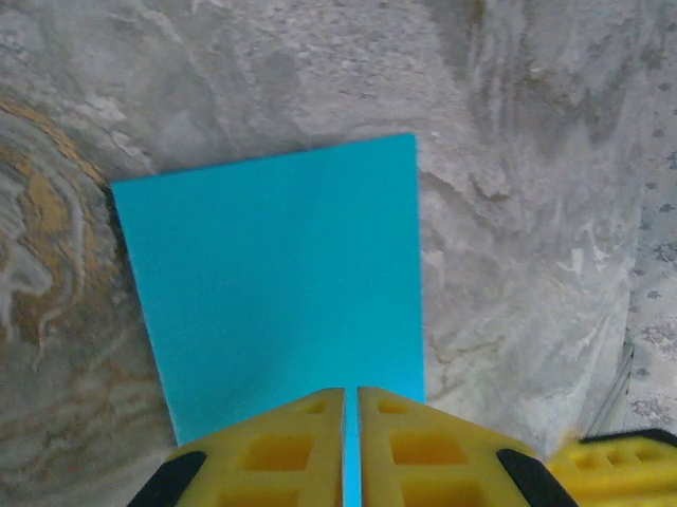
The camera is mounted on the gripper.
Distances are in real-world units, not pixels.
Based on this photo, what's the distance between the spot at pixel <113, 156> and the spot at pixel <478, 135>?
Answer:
Approximately 0.141 m.
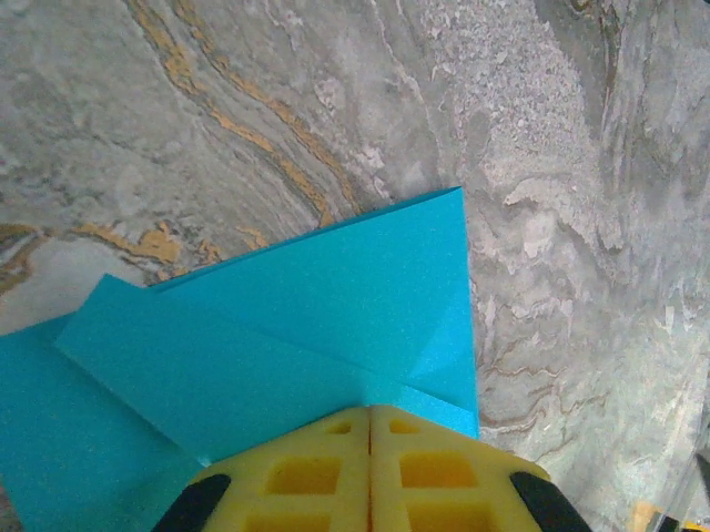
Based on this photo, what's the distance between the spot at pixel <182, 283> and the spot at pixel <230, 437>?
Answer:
Approximately 0.027 m.
